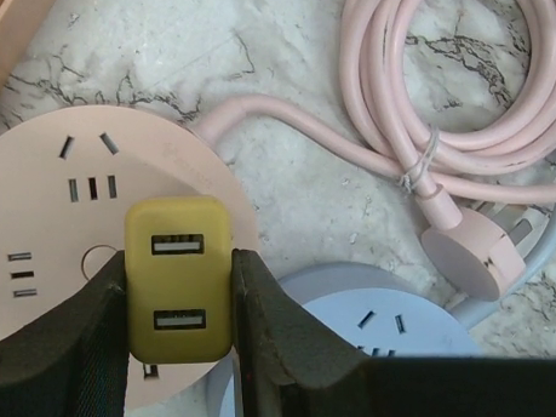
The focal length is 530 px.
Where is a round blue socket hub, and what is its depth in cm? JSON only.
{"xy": [354, 296], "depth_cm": 19.0}
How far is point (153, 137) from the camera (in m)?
0.17
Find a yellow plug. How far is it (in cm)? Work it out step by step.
Pixel: (175, 227)
Endpoints: (178, 198), (178, 363)
Span in pixels = 363 - 198 = 165 px
Actual span ~ 4.1 cm
Distance = focal length * actual span / span in pixels = 530 * 4.1 / 165 = 13.2 cm
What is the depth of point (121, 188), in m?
0.17
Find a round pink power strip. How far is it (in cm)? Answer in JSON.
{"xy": [46, 190], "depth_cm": 17.1}
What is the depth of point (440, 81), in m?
0.21
